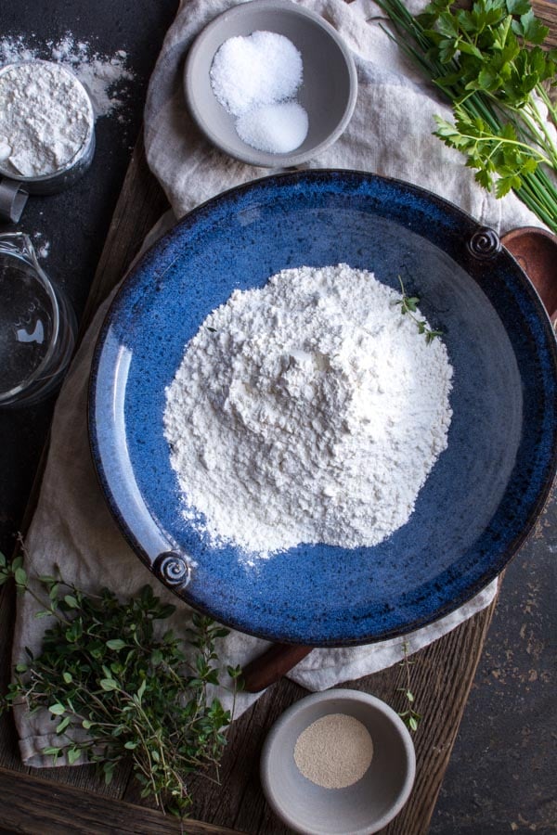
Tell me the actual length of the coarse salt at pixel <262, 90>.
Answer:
77 mm
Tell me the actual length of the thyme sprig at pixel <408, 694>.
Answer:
56 mm
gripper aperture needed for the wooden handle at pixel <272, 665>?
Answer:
18 mm
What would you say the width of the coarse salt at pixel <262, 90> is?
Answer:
53 mm
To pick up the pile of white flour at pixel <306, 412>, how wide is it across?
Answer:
175 mm
